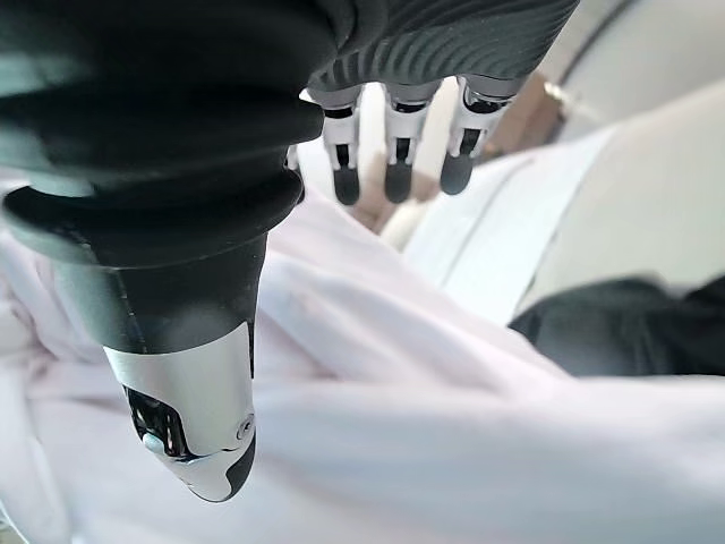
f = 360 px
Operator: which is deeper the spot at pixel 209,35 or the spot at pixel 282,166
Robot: the spot at pixel 282,166
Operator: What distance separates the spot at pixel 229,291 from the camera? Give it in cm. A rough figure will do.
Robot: 6 cm
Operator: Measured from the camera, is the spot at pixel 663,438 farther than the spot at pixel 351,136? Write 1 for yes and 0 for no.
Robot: 0
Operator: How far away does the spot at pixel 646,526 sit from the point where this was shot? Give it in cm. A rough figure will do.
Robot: 11 cm
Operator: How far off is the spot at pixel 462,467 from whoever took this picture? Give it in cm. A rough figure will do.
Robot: 13 cm
